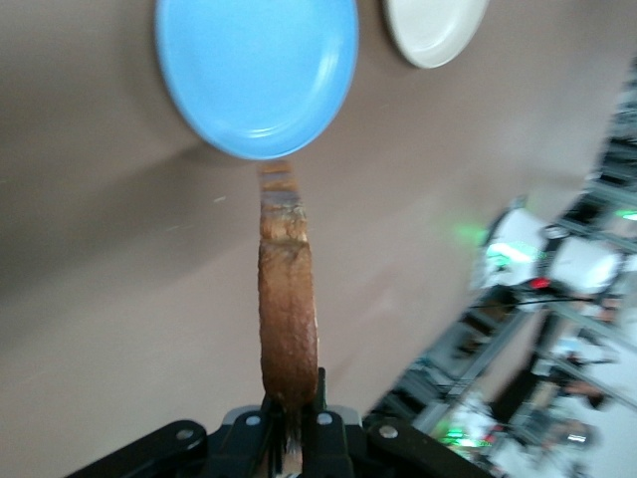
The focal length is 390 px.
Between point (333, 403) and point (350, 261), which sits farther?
point (333, 403)

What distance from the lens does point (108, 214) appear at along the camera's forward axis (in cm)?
33.5

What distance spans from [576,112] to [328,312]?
77.9 centimetres

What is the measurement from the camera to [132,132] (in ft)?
1.045

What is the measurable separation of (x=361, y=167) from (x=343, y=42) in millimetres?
164

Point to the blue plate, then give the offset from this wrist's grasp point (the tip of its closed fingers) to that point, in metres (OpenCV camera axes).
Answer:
[257, 69], offset (-0.049, -0.221, 0.187)

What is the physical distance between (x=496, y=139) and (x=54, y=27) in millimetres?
677

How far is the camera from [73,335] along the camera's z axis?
1.176 feet

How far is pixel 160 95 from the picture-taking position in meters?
0.318

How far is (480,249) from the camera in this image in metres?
0.876

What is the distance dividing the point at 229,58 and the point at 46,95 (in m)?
0.141

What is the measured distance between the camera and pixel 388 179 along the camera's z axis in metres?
0.560

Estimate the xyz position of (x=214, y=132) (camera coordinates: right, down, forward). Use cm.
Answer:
(-9.5, -9.8, 34.1)

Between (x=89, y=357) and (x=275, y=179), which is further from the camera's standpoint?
(x=89, y=357)

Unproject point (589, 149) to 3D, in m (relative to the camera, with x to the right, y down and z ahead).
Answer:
(0.755, -0.263, 1.076)

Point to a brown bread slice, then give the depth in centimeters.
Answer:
(287, 300), 12.3 centimeters

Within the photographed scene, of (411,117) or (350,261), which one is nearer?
(411,117)

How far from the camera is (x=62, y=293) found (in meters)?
0.337

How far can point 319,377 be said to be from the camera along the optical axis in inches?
6.11
